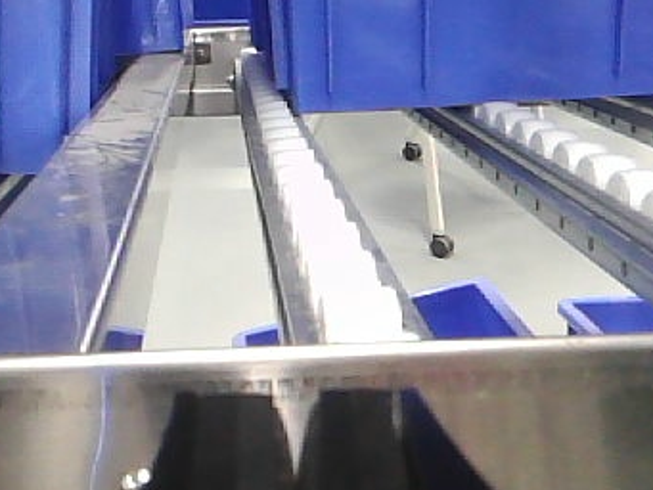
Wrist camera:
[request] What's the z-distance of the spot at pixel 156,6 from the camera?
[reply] 31.2 inches
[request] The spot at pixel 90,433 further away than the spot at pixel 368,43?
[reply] no
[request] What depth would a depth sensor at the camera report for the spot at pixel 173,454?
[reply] 3.9 inches
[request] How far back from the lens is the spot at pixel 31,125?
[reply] 17.6 inches
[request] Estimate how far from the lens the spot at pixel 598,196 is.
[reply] 19.2 inches
